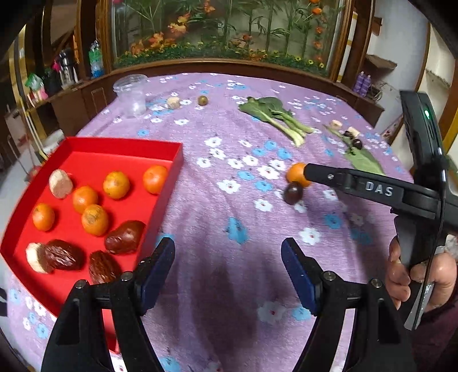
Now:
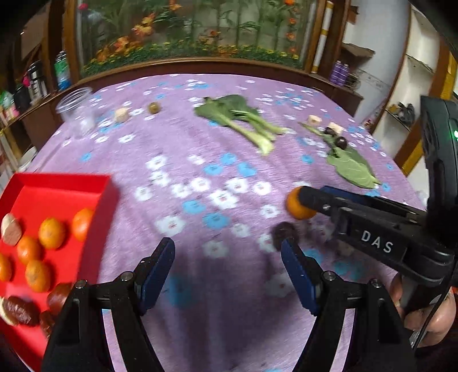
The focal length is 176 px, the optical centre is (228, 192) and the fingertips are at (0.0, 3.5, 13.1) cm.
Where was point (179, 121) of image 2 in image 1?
[227, 114]
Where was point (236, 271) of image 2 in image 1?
[279, 222]
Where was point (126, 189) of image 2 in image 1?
[187, 158]
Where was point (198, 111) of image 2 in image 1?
[242, 107]
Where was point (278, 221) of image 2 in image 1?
[307, 192]
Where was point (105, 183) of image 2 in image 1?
[178, 148]
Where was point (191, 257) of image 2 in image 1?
[245, 209]
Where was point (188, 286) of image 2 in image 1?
[244, 228]
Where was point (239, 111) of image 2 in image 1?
[276, 111]
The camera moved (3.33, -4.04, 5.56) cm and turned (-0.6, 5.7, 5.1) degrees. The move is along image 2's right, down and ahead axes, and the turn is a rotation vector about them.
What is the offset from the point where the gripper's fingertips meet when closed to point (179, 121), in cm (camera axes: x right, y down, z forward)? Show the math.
Match in image 1: (227, 114)
Lens distortion: too large to triangulate
Estimated depth ~ 27.7 cm
Right of the camera ~ -8.4 cm
Down from the camera ~ -12.2 cm
Offset = (right, down, depth) - fingertips = (-8.4, -12.2, 27.7) - (0.0, 3.5, 13.1) = (-8.4, -15.7, 14.6) cm
Between the fingers? no
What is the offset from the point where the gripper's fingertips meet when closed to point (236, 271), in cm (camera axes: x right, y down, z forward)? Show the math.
Match in image 1: (279, 222)
Lens distortion: too large to triangulate
Estimated depth ~ 13.7 cm
Right of the camera ~ 0.7 cm
Down from the camera ~ 6.6 cm
Offset = (right, down, depth) - fingertips = (0.7, 6.6, 13.7) - (0.0, 3.5, 13.1) = (0.7, 3.1, 0.6) cm
Between the fingers? no
